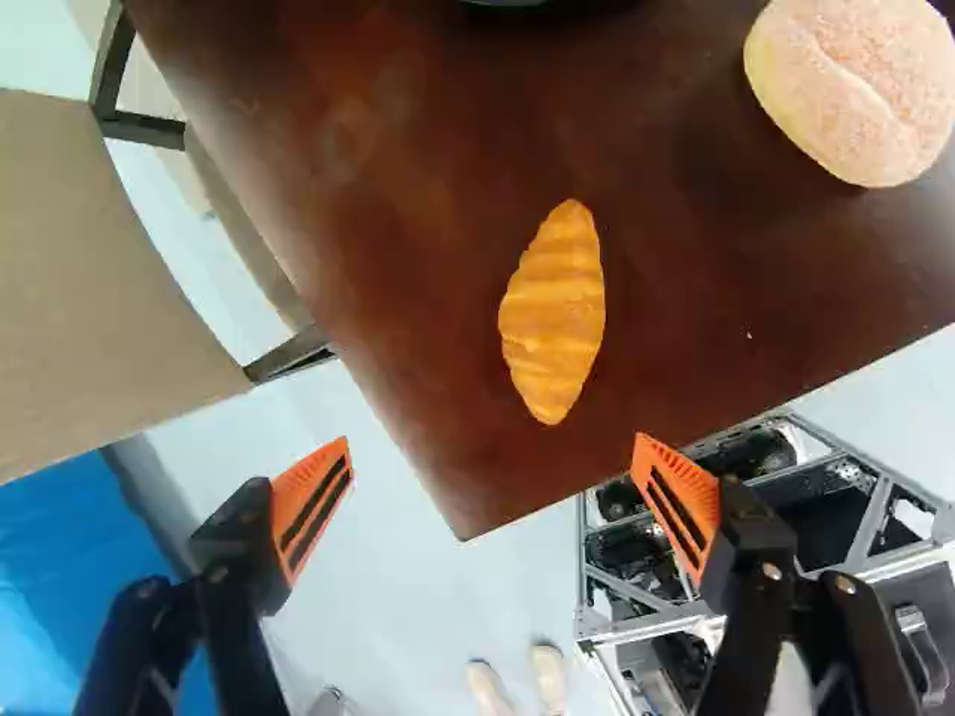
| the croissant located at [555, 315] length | 13.9 cm |
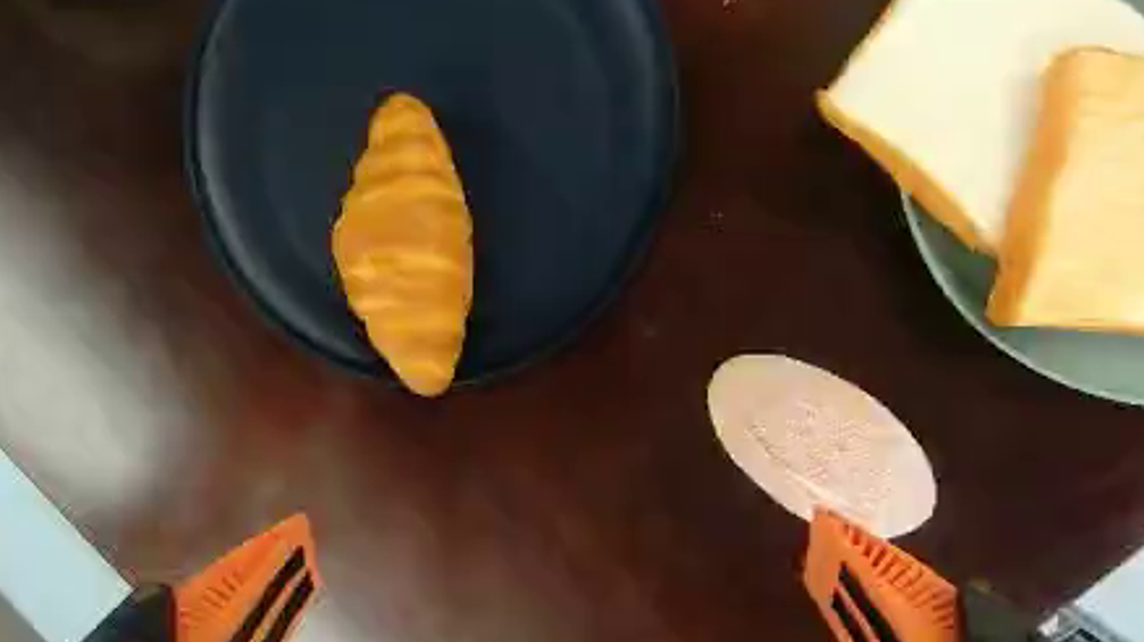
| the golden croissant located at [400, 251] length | 14.0 cm |
